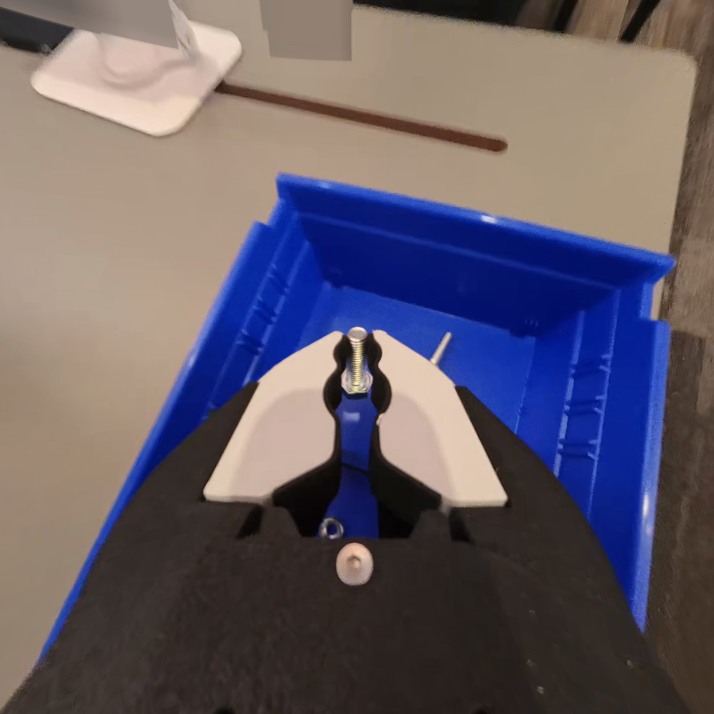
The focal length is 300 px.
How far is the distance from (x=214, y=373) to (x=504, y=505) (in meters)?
0.153

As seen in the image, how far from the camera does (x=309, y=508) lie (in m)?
0.071

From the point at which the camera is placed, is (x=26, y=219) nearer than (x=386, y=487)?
No

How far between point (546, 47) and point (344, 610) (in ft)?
1.678

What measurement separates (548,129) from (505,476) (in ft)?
1.230

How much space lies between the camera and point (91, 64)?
0.369m

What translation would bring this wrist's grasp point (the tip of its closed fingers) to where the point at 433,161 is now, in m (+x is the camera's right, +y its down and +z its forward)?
(0.076, -0.184, 0.153)

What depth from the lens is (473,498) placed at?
6.4 cm

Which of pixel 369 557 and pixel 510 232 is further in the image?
pixel 510 232

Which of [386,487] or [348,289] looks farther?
[348,289]

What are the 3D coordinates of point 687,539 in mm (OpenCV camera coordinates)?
(906, 499, 821)

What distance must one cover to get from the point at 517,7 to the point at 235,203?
105.1cm

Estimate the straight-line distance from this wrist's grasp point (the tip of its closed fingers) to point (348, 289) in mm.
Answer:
131

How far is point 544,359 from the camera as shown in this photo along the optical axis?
0.219 m

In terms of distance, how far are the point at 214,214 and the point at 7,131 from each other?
0.300 meters

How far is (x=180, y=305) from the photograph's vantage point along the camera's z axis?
27.5cm

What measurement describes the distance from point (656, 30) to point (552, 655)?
2286 millimetres

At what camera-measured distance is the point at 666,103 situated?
29.4cm

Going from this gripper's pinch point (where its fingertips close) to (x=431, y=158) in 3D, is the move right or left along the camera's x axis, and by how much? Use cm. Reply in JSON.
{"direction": "right", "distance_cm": 7.4}

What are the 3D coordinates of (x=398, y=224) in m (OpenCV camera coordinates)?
(0.025, -0.080, 0.180)

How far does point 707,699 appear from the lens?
73.3 centimetres

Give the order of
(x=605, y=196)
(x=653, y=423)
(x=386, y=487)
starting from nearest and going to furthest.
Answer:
(x=386, y=487)
(x=653, y=423)
(x=605, y=196)

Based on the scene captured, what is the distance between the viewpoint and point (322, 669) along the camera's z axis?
3.9 centimetres

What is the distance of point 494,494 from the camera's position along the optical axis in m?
0.064

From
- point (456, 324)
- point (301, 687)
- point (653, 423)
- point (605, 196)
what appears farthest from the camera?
point (605, 196)

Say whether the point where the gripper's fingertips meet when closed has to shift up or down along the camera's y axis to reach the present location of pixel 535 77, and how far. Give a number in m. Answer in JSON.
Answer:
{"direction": "up", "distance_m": 0.286}

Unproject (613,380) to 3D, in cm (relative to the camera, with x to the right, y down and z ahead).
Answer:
(13.0, 1.2, 15.2)
